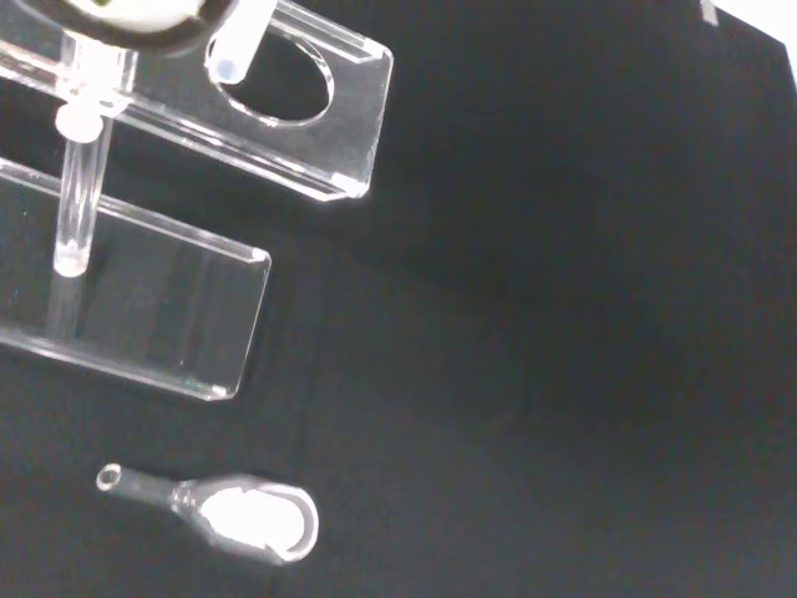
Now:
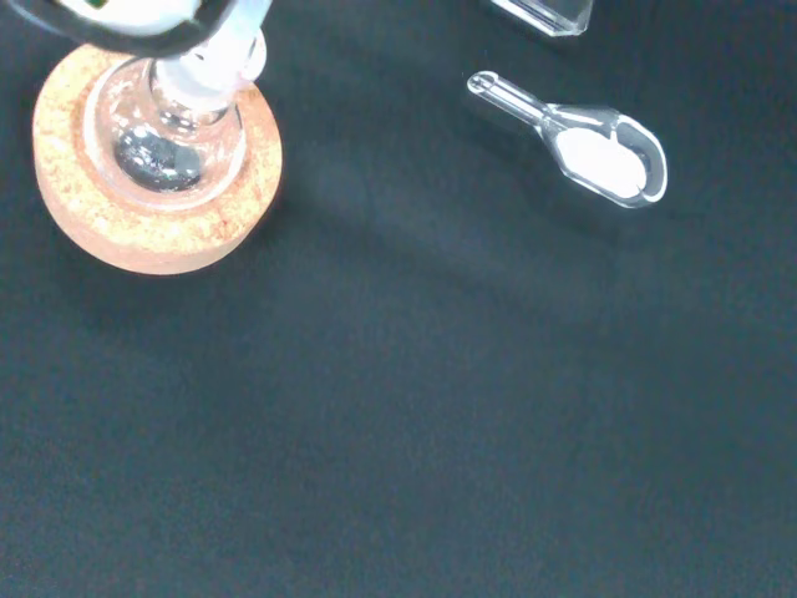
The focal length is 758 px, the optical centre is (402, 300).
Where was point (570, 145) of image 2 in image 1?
[218, 510]
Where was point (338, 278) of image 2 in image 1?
out of view
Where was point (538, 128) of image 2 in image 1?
[175, 508]
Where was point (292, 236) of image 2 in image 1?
out of view
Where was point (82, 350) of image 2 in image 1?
out of view
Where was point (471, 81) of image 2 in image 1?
[100, 477]
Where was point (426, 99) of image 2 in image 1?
[57, 499]
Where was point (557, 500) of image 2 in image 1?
out of view
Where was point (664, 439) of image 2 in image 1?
out of view
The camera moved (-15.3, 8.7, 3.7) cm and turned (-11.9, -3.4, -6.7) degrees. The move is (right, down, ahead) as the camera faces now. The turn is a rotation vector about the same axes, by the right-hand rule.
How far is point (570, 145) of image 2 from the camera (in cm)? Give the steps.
Same point in image 1: (218, 510)
Lens distortion: small
Corrected for the turn = (218, 510) rotated by (11.9, 3.4, 6.7) degrees = (257, 327)
Shift in x = 257 - 570 = -313 px
Pixels from centre = 257 - 402 = -145 px
Depth = (focal length * move right - pixels from centre * move ahead) / shift = (758 * (-15.3) - (-145) * 3.7) / (-313) = (-11597.4 - (-536.5)) / (-313) = -11060.9 / (-313) = 35.3 cm
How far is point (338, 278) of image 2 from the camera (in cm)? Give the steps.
Same point in image 1: out of view, so can't triangulate
Estimated depth ~ 30.0 cm
